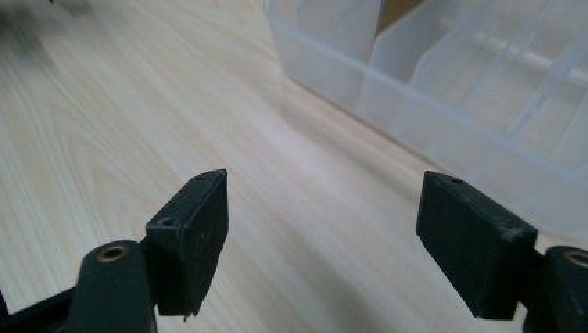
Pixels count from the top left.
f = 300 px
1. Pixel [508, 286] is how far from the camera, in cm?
6.9 cm.
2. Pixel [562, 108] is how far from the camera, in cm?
19.2 cm.
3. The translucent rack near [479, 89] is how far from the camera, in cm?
20.8 cm.
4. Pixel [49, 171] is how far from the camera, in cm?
20.2 cm.
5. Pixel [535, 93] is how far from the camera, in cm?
20.1 cm.
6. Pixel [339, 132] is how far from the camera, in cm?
19.8 cm.
